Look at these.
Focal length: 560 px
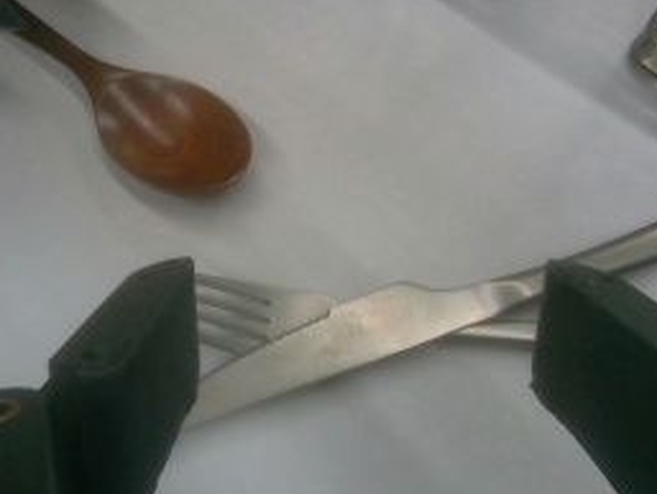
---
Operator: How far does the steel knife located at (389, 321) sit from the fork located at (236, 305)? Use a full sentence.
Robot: The distance of the fork located at (236, 305) from the steel knife located at (389, 321) is about 5.0 cm.
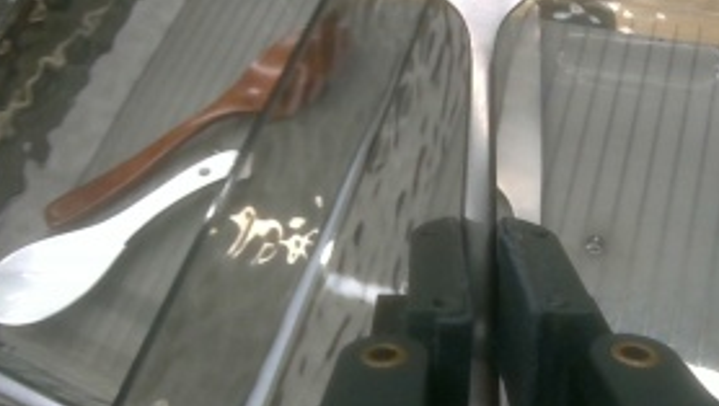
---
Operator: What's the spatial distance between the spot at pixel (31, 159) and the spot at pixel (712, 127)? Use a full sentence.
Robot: The segment joining the spot at pixel (31, 159) and the spot at pixel (712, 127) has a length of 32.9 cm.
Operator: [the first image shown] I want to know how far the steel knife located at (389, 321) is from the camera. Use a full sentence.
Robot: The distance from the camera to the steel knife located at (389, 321) comes out to 17.1 cm.
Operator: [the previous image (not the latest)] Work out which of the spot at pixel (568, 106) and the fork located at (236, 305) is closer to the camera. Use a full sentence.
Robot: Between the fork located at (236, 305) and the spot at pixel (568, 106), the nearer to the camera turns out to be the fork located at (236, 305).
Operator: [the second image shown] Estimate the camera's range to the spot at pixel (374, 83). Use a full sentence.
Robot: By my estimate, the spot at pixel (374, 83) is 27.1 cm from the camera.
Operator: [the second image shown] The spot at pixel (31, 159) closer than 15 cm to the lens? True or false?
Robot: false
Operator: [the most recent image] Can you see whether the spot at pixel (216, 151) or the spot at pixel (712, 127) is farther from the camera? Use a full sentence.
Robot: Between the spot at pixel (216, 151) and the spot at pixel (712, 127), the greater distance from the camera belongs to the spot at pixel (216, 151).
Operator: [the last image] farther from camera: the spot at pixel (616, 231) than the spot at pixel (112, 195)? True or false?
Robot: false
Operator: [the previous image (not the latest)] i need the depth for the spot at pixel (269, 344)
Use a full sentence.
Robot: The depth of the spot at pixel (269, 344) is 16.7 cm.
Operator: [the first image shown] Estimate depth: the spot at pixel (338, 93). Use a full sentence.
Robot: Measured from the camera, the spot at pixel (338, 93) is 21.3 cm away.
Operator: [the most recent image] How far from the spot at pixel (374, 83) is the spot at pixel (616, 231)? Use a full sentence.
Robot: The vector from the spot at pixel (616, 231) to the spot at pixel (374, 83) has a length of 13.0 cm.
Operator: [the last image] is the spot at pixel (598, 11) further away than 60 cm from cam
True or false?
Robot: false
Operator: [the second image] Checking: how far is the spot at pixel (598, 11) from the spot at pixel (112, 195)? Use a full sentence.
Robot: From the spot at pixel (598, 11) to the spot at pixel (112, 195) it is 25.8 cm.
